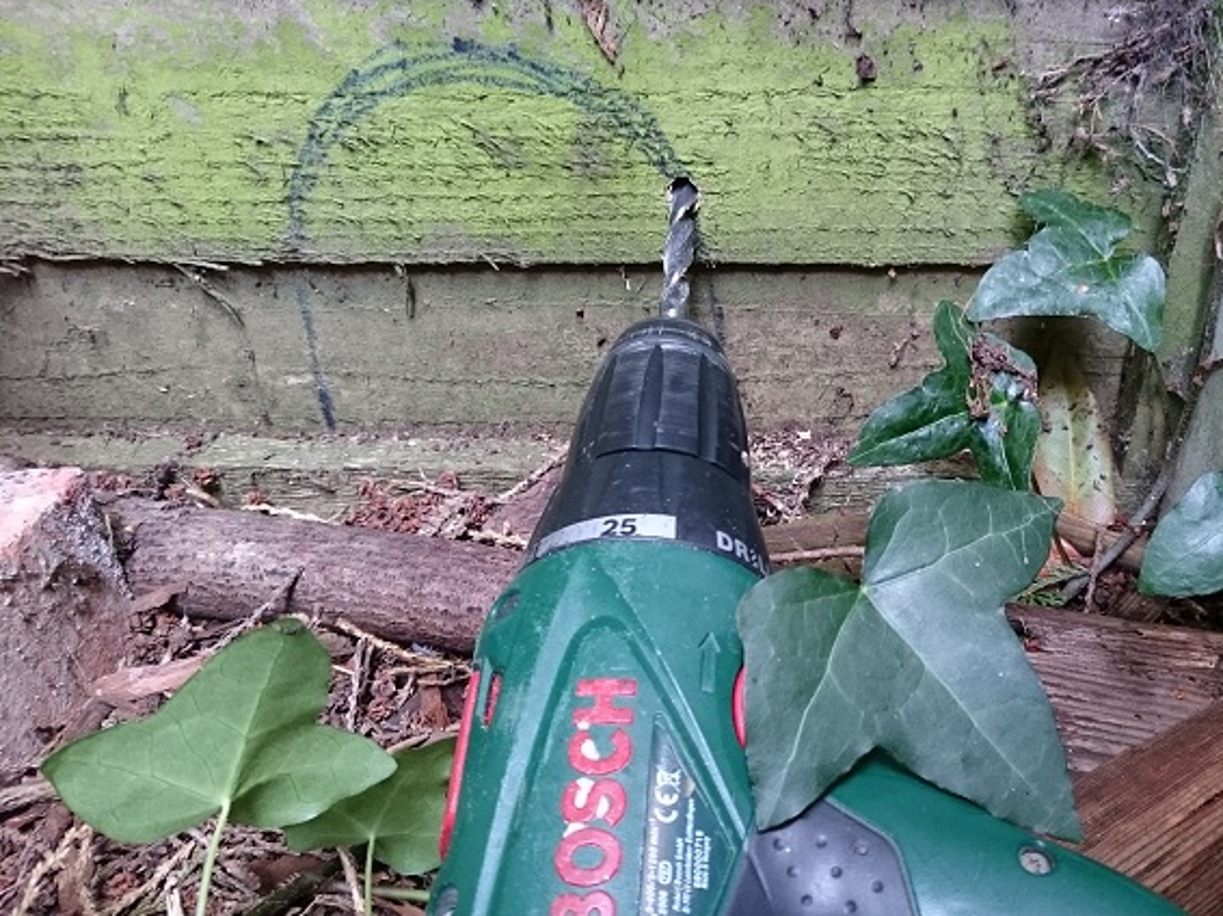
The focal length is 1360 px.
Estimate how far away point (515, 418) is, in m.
0.489
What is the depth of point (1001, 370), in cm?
41.5
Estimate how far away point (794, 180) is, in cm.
42.9
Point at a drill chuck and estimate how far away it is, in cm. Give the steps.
Pixel: (660, 450)
Opposite edges: (642, 539), (683, 320)
Span in pixels = √((683 − 642)² + (539 − 320)²) = 223 px
Physical span ≈ 5.9 cm
Depth = focal length × physical span ÷ span in pixels = 1360 × 5.9 ÷ 223 = 36.0 cm
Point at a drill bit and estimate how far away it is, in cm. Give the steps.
Pixel: (679, 245)
Opposite edges: (673, 316), (683, 178)
Span in pixels = √((683 − 673)² + (316 − 178)²) = 138 px
Physical span ≈ 4.4 cm
Depth = focal length × physical span ÷ span in pixels = 1360 × 4.4 ÷ 138 = 43.4 cm
